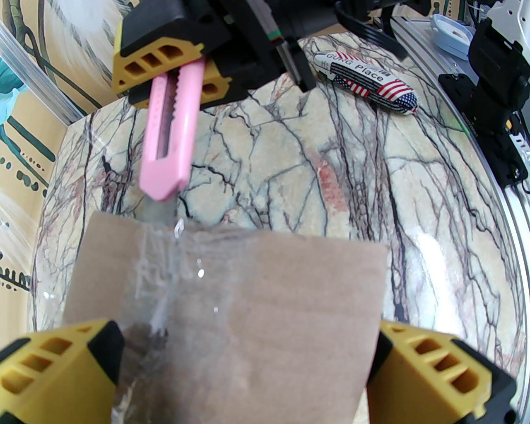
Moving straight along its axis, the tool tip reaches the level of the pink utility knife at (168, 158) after 1.8 in.
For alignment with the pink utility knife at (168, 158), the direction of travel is left.
